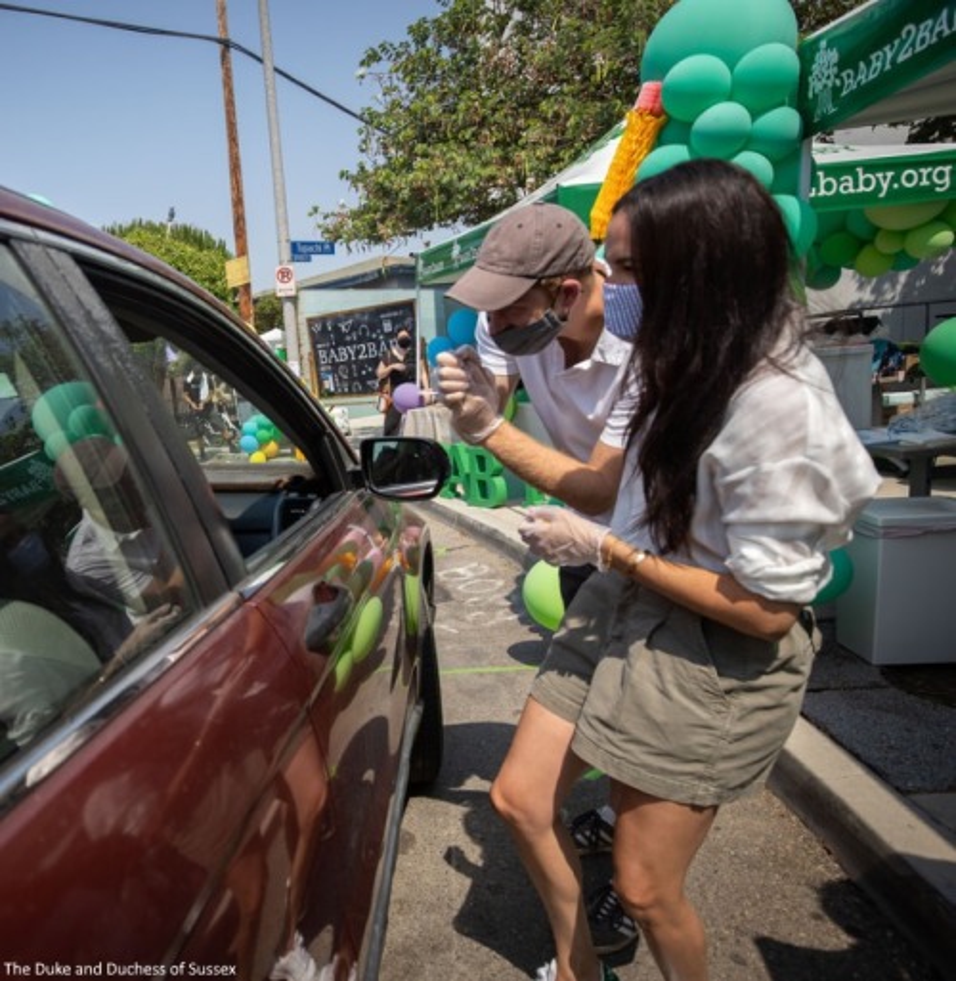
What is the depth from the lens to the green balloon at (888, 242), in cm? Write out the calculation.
Edges: (873, 242), (903, 242)
Real size parallel to the image plane: about 24.0 cm
Size in the image = 903 - 873 = 30 px
Focal length: about 840 px
Depth = focal length * real size / size in the image = 840 * 24.0 / 30 = 672.0 cm
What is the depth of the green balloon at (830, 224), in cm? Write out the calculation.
Edges: (816, 217), (846, 217)
Real size parallel to the image plane: about 24.5 cm
Size in the image = 846 - 816 = 30 px
Depth = focal length * real size / size in the image = 840 * 24.5 / 30 = 686.0 cm
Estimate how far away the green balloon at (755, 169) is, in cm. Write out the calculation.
Edges: (731, 158), (771, 188)
Real size parallel to the image plane: about 25.0 cm
Size in the image = sqrt((771 - 731)^2 + (188 - 158)^2) = 50 px
Depth = focal length * real size / size in the image = 840 * 25.0 / 50 = 420.0 cm
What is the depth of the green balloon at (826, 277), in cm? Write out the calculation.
Edges: (807, 277), (841, 277)
Real size parallel to the image plane: about 30.4 cm
Size in the image = 841 - 807 = 34 px
Depth = focal length * real size / size in the image = 840 * 30.4 / 34 = 751.1 cm
